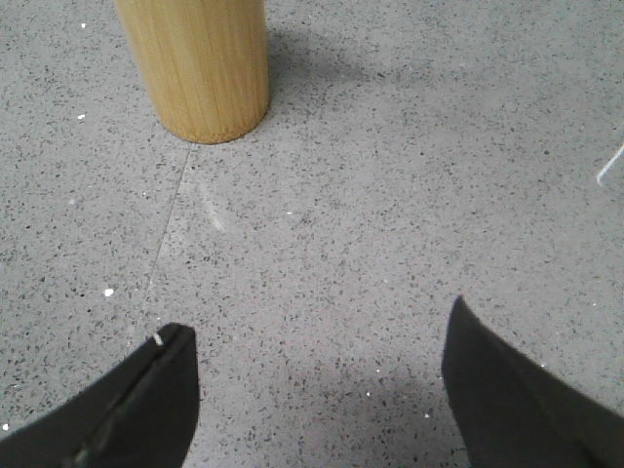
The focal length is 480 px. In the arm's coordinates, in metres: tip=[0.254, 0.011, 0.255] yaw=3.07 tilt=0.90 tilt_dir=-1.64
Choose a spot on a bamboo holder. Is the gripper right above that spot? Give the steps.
Bamboo holder: at (200, 63)
Spot straight below the gripper: (322, 435)
Offset right in the picture ≈ -0.062 m
Offset up in the picture ≈ 0.176 m
Picture right, in the arm's axes = (cos(yaw), sin(yaw)) = (cos(3.07), sin(3.07)) = (-0.997, 0.072)
Picture up, in the arm's axes = (-sin(yaw), cos(yaw)) = (-0.072, -0.997)
Move = offset right × picture right + offset up × picture up = -0.062 × (-0.997, 0.072) + 0.176 × (-0.072, -0.997) = (0.049, -0.180) m
New position = tip + move = (0.254, 0.011) + (0.049, -0.180) = (0.303, -0.169) m
Distance to move = √(0.049² + (-0.180)²) = 0.187 m
Lined up (within 0.02 m)? 0.187 ≥ 0.02, so no
